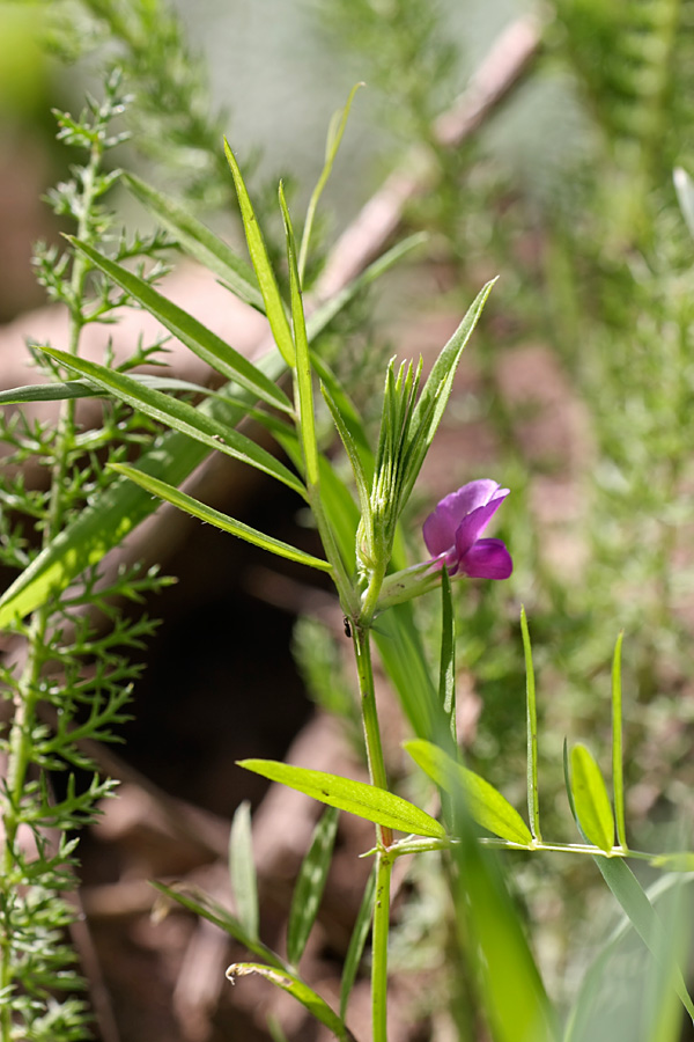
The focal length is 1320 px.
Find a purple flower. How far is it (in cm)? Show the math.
Pixel: (466, 533)
Edges: (464, 485), (473, 578)
Span in the image = √((473 - 464)² + (578 - 485)²) = 93 px
True span ≈ 1.0 cm
Distance = focal length · true span / span in the image = 1320 · 1.0 / 93 = 14.2 cm
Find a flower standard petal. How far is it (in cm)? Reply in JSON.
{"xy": [456, 513], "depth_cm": 14.6}
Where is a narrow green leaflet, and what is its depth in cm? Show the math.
Pixel: (301, 356)
Edges: (280, 182), (312, 485)
Span in the image = √((312 - 280)² + (485 - 182)²) = 305 px
True span ≈ 3.0 cm
Distance = focal length · true span / span in the image = 1320 · 3.0 / 305 = 13.0 cm
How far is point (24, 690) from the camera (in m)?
0.170
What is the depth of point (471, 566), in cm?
14.3
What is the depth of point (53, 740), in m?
0.166
